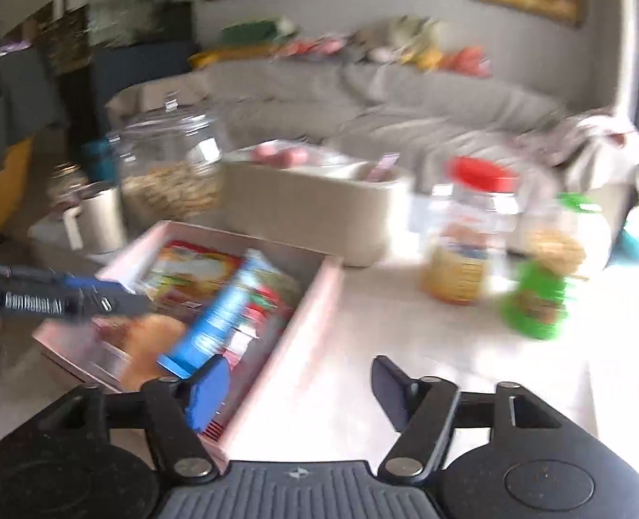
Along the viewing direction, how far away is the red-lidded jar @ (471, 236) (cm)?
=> 34.2 centimeters.
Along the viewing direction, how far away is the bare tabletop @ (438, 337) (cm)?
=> 32.9 centimeters.
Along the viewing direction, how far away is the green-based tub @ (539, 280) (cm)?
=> 32.3 centimeters.
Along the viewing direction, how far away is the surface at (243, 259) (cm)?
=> 35.2 centimeters.
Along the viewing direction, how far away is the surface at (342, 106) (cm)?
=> 188.0 centimeters.
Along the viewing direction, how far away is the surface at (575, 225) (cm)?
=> 28.7 centimeters.
